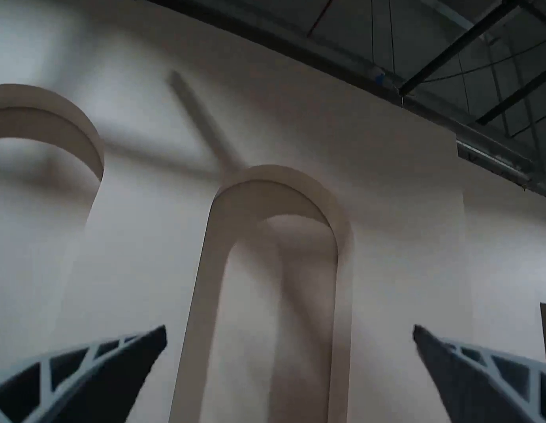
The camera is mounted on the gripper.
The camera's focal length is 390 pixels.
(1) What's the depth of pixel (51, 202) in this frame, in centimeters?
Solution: about 172.0 cm
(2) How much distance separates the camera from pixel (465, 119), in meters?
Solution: about 3.046 m
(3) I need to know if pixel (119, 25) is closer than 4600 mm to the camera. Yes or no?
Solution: yes
